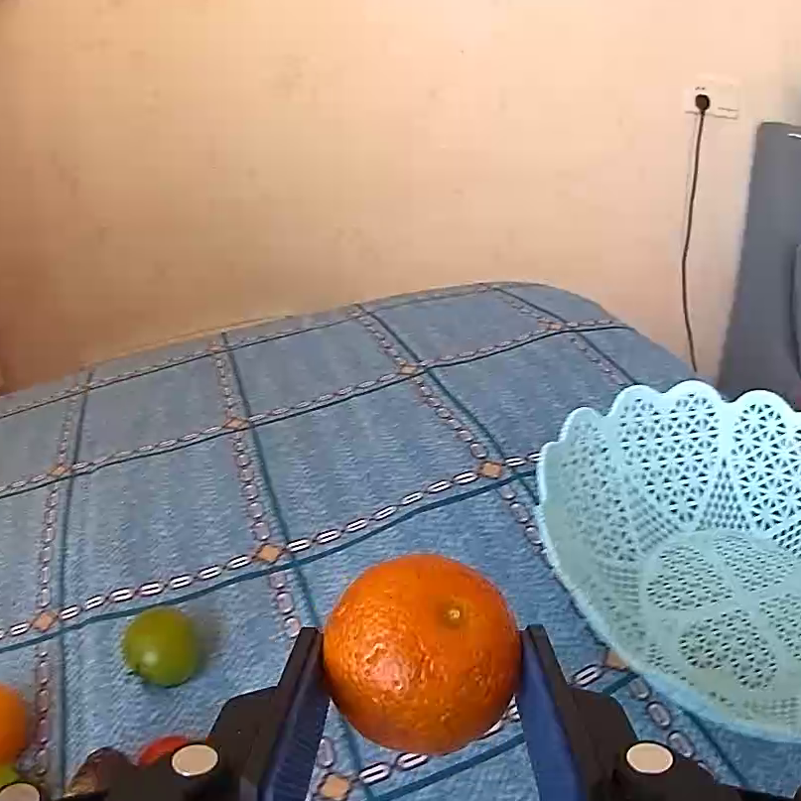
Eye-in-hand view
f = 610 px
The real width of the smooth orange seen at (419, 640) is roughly 1.4 inches.
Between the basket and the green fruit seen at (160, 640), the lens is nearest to the green fruit.
